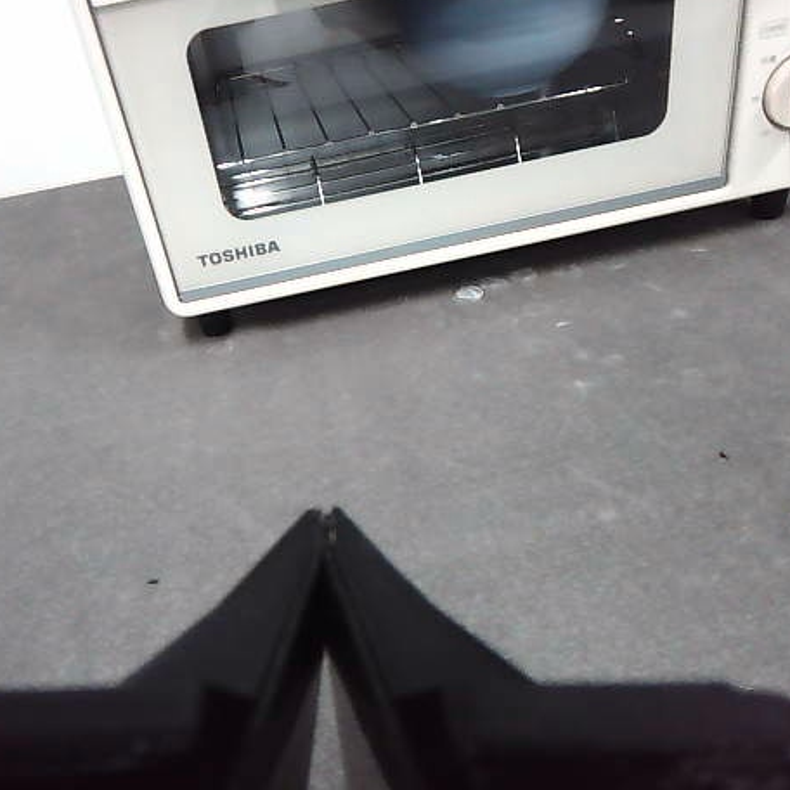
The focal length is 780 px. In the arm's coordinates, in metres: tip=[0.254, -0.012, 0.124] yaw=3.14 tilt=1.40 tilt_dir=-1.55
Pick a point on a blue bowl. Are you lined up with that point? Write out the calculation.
Blue bowl: at (489, 35)
Spot straight below the gripper: below the image
Offset right in the image: about 0.083 m
Offset up in the image: about 0.288 m
Image right, in the arm's axes = (cos(yaw), sin(yaw)) = (cos(3.14), sin(3.14)) = (-1.000, 0.002)
Image up, in the arm's axes = (-sin(yaw), cos(yaw)) = (-0.002, -1.000)
Move = offset right * image right + offset up * image up = 0.083 * (-1.000, 0.002) + 0.288 * (-0.002, -1.000) = (-0.084, -0.288) m
New position = tip + move = (0.254, -0.012) + (-0.084, -0.288) = (0.170, -0.300) m
Distance to move = sqrt((-0.084)^2 + (-0.288)^2) = 0.300 m
Lined up (within 0.02 m)? 0.300 >= 0.02, so no
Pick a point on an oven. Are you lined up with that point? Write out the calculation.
Oven: at (420, 144)
Spot straight below the gripper: below the image
Offset right in the image: about 0.047 m
Offset up in the image: about 0.285 m
Image right, in the arm's axes = (cos(yaw), sin(yaw)) = (cos(3.14), sin(3.14)) = (-1.000, 0.002)
Image up, in the arm's axes = (-sin(yaw), cos(yaw)) = (-0.002, -1.000)
Move = offset right * image right + offset up * image up = 0.047 * (-1.000, 0.002) + 0.285 * (-0.002, -1.000) = (-0.048, -0.285) m
New position = tip + move = (0.254, -0.012) + (-0.048, -0.285) = (0.206, -0.297) m
Distance to move = sqrt((-0.048)^2 + (-0.285)^2) = 0.289 m
Lined up (within 0.02 m)? 0.289 >= 0.02, so no
